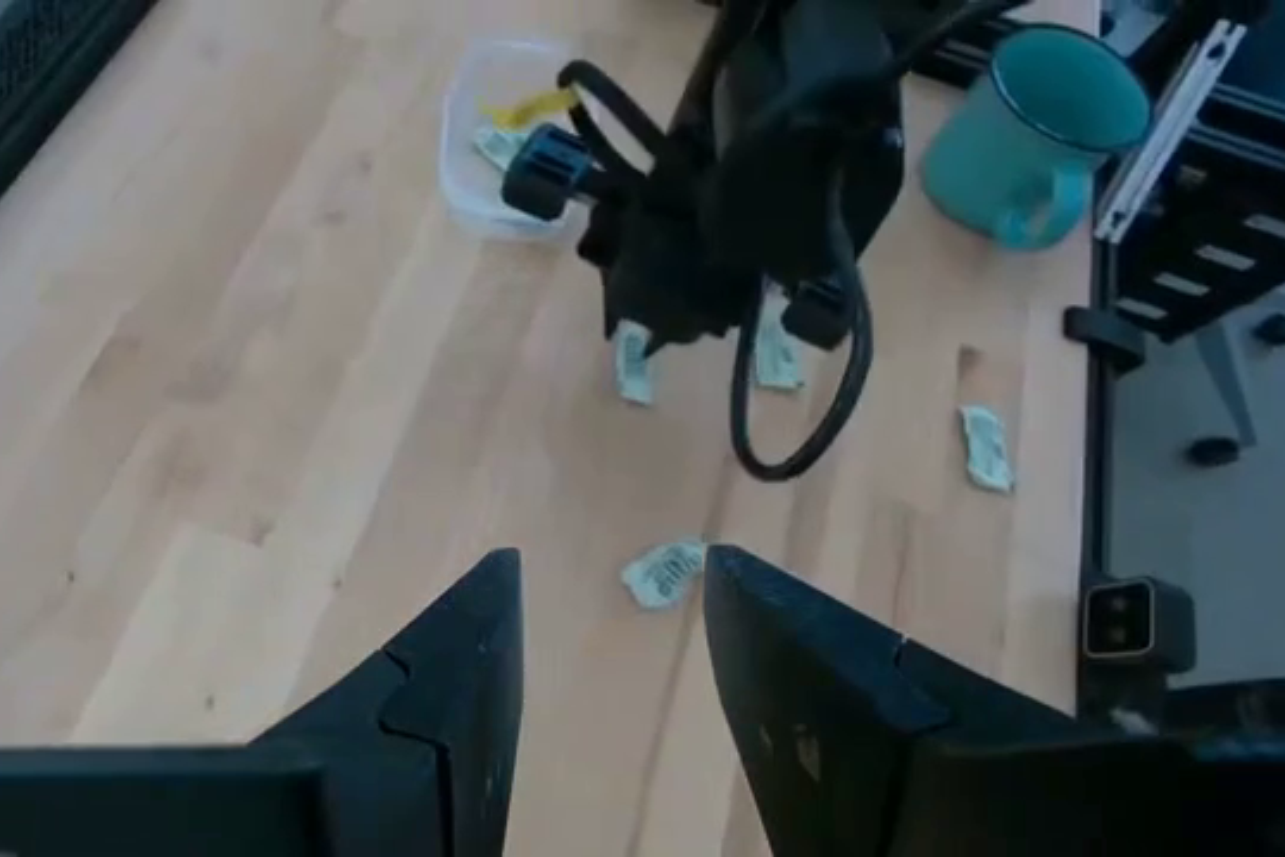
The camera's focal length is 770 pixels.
the teal mug grasp width ... 3.6 inches
camera range to the teal mug ... 20.8 inches
